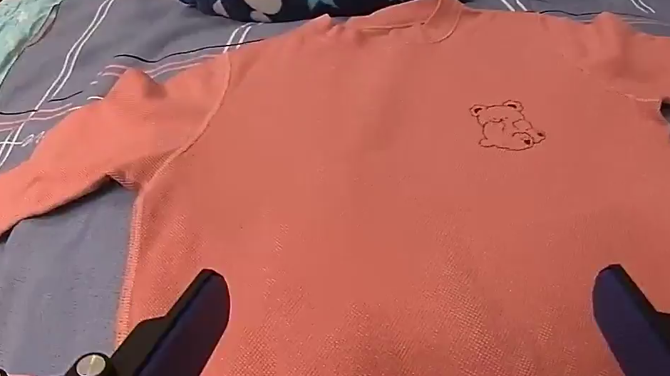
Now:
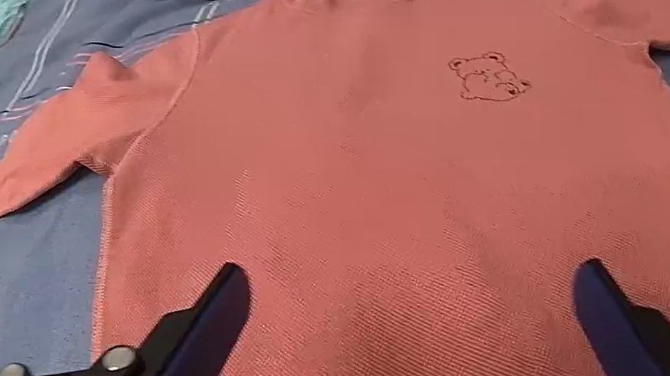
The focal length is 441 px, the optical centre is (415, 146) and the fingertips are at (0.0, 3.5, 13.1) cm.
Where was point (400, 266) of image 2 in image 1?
[408, 303]
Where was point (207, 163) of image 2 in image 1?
[233, 190]
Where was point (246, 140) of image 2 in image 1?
[272, 171]
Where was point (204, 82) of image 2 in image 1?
[233, 108]
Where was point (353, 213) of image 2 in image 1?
[367, 250]
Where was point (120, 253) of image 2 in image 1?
[147, 267]
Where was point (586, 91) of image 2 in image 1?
[597, 146]
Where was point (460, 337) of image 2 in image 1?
[456, 371]
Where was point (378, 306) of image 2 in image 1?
[384, 338]
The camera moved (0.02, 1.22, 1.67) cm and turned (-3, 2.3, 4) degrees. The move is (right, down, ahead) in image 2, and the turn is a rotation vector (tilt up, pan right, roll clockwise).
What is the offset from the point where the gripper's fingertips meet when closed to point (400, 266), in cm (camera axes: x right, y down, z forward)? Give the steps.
Same point in image 1: (408, 303)
Lens distortion: too large to triangulate
Depth ≈ 19.1 cm
Right of the camera ≈ -0.7 cm
Down from the camera ≈ 5.4 cm
From the fingertips = (right, down, depth) - fingertips = (-0.7, 5.4, 19.1) - (0.0, 3.5, 13.1) = (-0.7, 1.9, 6.0) cm
Is that point where the fingertips would close? no
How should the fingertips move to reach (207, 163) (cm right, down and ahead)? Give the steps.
Same point in image 1: (233, 190)
Lens distortion: too large to triangulate
Depth ≈ 24.1 cm
Right of the camera ≈ -12.4 cm
Down from the camera ≈ 1.0 cm
From the fingertips = (right, down, depth) - fingertips = (-12.4, 1.0, 24.1) - (0.0, 3.5, 13.1) = (-12.4, -2.5, 11.0) cm
Is that point where the fingertips would close? no
